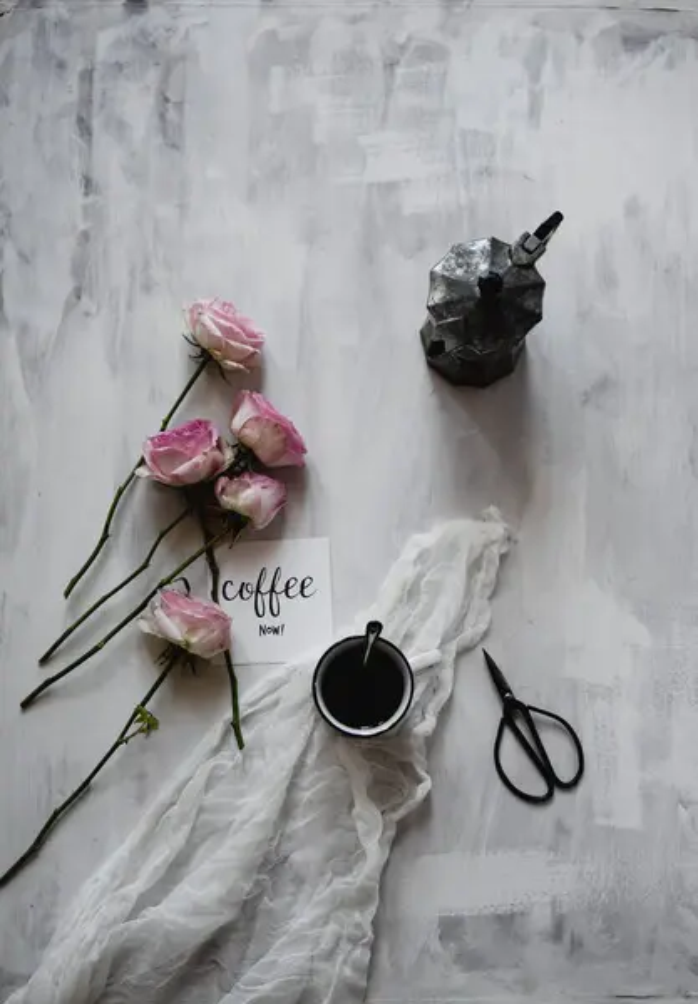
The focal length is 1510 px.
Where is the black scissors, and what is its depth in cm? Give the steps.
Pixel: (531, 742)
Endpoints: (482, 650), (554, 792)
Size in the image = √((554 − 482)² + (792 − 650)²) = 159 px
Physical size ≈ 13.2 cm
Depth = focal length × physical size ÷ size in the image = 1510 × 13.2 ÷ 159 = 125.4 cm
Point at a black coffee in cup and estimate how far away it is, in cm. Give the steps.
Pixel: (362, 686)
Endpoints: (313, 686), (412, 686)
Size in the image = 412 − 313 = 99 px
Physical size ≈ 7.9 cm
Depth = focal length × physical size ÷ size in the image = 1510 × 7.9 ÷ 99 = 120.5 cm
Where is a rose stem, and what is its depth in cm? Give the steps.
Pixel: (226, 653)
Endpoints: (201, 506), (241, 748)
Size in the image = √((241 − 201)² + (748 − 506)²) = 245 px
Physical size ≈ 20.7 cm
Depth = focal length × physical size ÷ size in the image = 1510 × 20.7 ÷ 245 = 127.6 cm
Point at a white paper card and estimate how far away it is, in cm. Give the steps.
Pixel: (277, 598)
Endpoints: (266, 661), (287, 541)
Size in the image = √((287 − 266)² + (661 − 541)²) = 122 px
Physical size ≈ 10.3 cm
Depth = focal length × physical size ÷ size in the image = 1510 × 10.3 ÷ 122 = 127.5 cm
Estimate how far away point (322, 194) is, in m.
1.343
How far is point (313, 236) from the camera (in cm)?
133.6
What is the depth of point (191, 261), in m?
1.331
